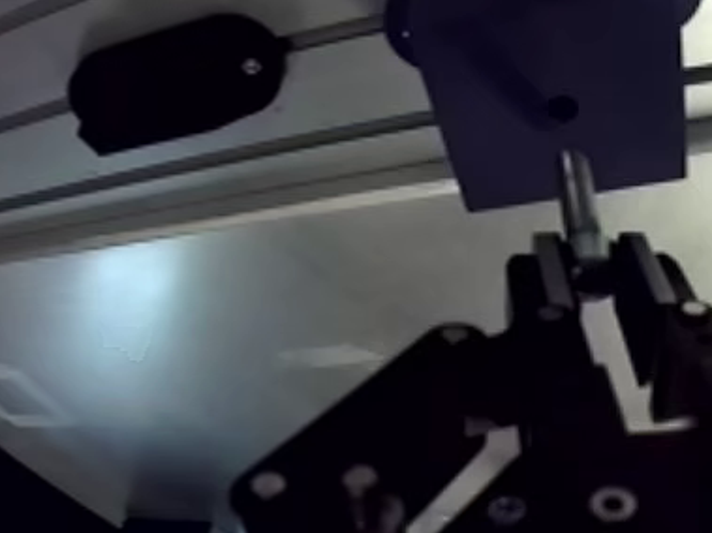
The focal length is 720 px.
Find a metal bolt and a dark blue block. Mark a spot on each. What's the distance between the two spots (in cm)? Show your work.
Metal bolt: pixel (577, 201), depth ≈ 18.8 cm
Dark blue block: pixel (549, 44), depth ≈ 19.6 cm
Gap across the image ≈ 4.4 cm
Depth gap = 19.6 - 18.8 = 0.8 cm
Straight-line distance = √(gap across the image² + depth gap²) = √(4.4² + 0.8²) = 4.5 cm
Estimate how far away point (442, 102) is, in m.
0.209
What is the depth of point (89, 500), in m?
0.651
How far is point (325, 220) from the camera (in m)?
0.336
